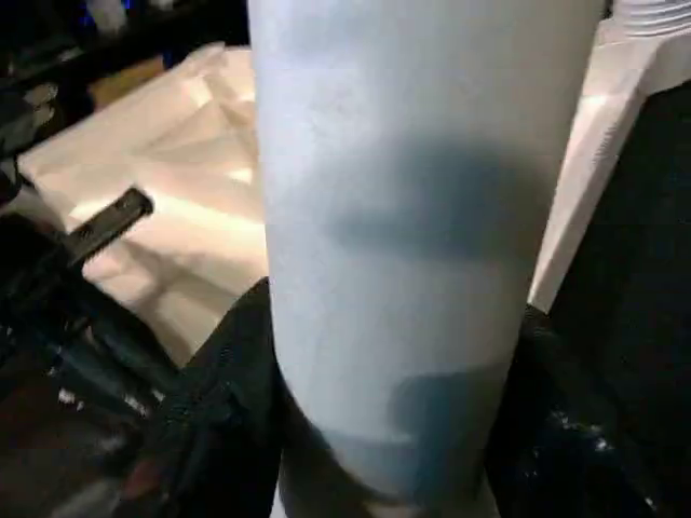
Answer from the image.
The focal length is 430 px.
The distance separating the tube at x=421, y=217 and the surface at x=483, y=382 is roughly 3.3 cm.
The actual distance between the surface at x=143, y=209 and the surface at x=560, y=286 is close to 23.8 cm.
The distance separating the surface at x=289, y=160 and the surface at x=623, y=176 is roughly 30.4 cm.
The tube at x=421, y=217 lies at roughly 5.4 cm from the camera.
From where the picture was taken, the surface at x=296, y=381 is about 7.1 cm away.
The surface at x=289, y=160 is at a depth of 5.7 cm.
